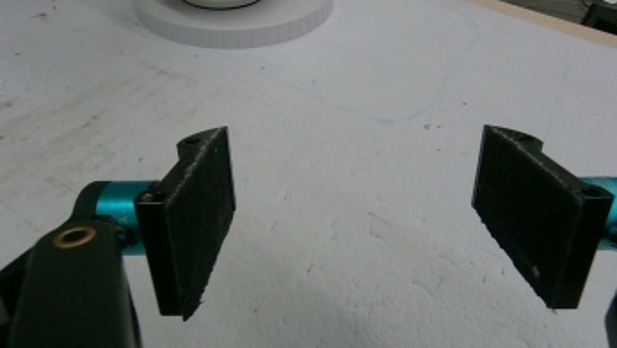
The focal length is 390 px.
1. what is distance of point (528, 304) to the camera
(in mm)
155 millimeters.
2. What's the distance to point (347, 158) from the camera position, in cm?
20.9 centimeters.
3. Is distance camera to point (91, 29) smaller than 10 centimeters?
Nope.
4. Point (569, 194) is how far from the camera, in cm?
7.5 centimeters.
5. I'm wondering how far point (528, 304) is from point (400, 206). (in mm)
68 millimeters.
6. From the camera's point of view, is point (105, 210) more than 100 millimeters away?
Nope.
